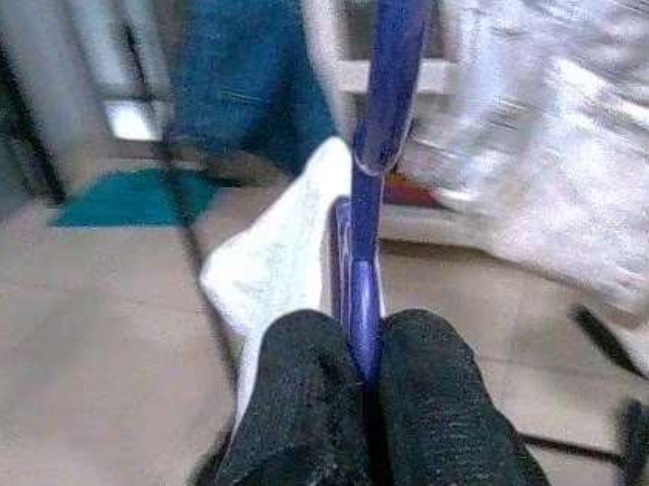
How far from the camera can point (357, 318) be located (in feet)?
0.285

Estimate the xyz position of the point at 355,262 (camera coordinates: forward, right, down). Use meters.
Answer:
(0.092, 0.004, 0.003)

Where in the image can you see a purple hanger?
(384, 76)

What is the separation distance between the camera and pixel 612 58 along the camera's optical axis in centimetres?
54.1

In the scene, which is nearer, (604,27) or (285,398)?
(285,398)

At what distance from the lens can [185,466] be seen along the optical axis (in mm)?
1040

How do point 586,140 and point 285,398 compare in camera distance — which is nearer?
point 285,398

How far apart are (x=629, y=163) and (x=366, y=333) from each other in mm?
554

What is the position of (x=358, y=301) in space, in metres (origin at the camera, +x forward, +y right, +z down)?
(0.089, 0.005, 0.008)

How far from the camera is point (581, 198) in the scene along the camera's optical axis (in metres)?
0.599

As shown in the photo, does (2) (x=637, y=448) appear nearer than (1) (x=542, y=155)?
No

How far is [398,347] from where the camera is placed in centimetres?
8.0

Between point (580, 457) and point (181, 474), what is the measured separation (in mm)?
640

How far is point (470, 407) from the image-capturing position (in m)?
0.068

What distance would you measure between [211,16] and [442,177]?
27.6cm

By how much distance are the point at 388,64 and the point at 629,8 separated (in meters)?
0.529

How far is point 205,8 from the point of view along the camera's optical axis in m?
0.611

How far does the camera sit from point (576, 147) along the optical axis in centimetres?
58.8
